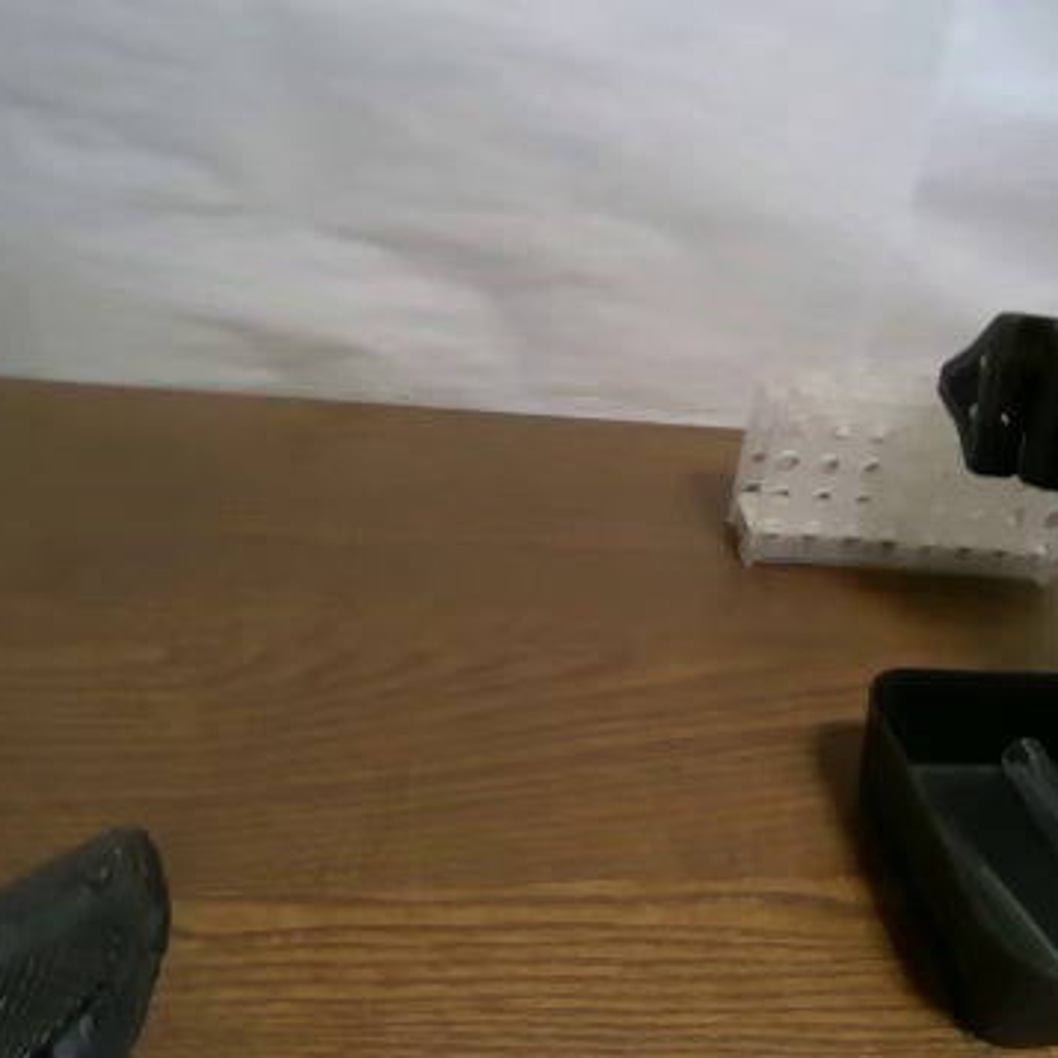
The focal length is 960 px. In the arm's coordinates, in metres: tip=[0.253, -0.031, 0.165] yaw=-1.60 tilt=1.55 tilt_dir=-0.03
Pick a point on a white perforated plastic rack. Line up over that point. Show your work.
White perforated plastic rack: pixel (860, 493)
Spot straight below the gripper: below the image
Error right in the image: about 0.112 m
Error up in the image: about 0.383 m
Image right, in the arm's axes = (cos(yaw), sin(yaw)) = (cos(-1.60), sin(-1.60)) = (-0.029, -1.000)
Image up, in the arm's axes = (-sin(yaw), cos(yaw)) = (1.000, -0.029)
Move = error right * image right + error up * image up = 0.112 * (-0.029, -1.000) + 0.383 * (1.000, -0.029) = (0.380, -0.123) m
New position = tip + move = (0.253, -0.031) + (0.380, -0.123) = (0.633, -0.154) m
Distance to move = sqrt(0.380^2 + (-0.123)^2) = 0.399 m
Lined up to begin with (within 0.02 m)? 0.399 >= 0.02, so no
